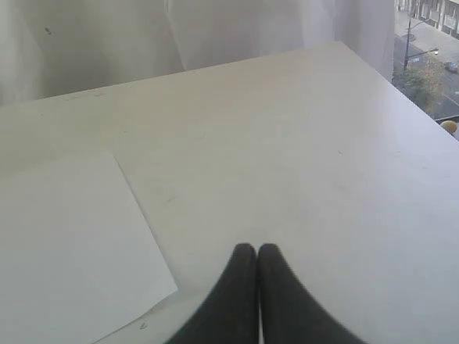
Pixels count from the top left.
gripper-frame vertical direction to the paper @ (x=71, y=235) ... down
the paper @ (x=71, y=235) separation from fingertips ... 0.309 metres
